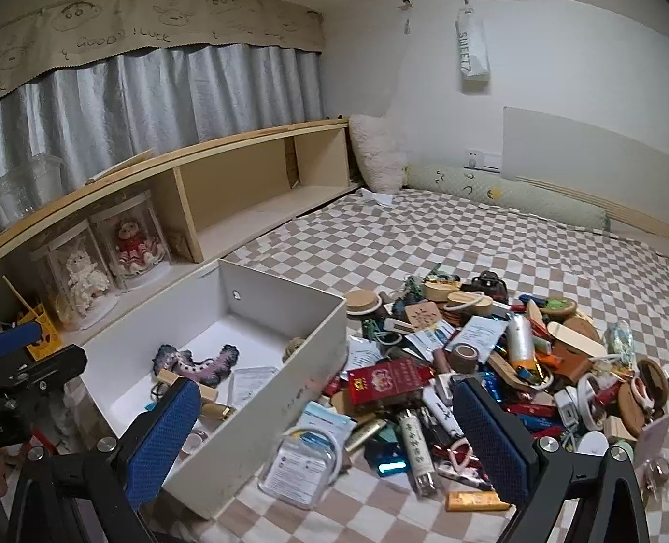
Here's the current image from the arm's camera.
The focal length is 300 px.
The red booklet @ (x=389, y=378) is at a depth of 346mm.
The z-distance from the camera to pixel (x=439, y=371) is 370mm.
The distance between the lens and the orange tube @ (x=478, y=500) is 220mm.
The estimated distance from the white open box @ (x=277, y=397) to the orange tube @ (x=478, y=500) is 250mm.
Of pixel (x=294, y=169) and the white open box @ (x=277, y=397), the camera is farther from pixel (x=294, y=169).
